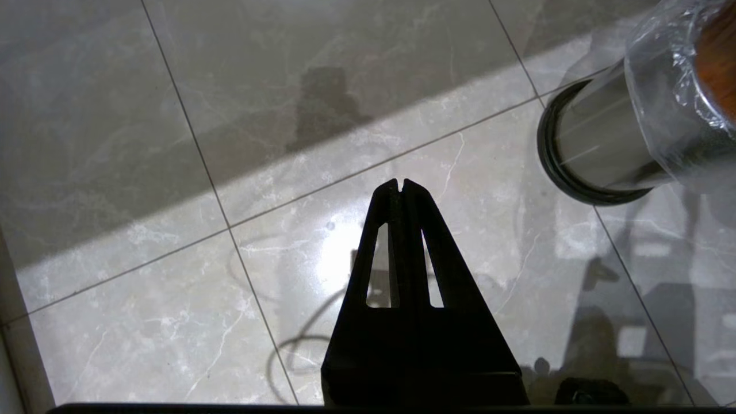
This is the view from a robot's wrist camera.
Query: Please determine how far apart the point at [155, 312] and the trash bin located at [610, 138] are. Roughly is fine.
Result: ~765 mm
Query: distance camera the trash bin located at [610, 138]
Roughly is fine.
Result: ~518 mm
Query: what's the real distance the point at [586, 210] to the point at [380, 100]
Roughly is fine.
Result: ~418 mm
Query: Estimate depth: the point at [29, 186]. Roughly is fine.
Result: ~677 mm
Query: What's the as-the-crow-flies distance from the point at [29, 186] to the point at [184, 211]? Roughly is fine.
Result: ~292 mm
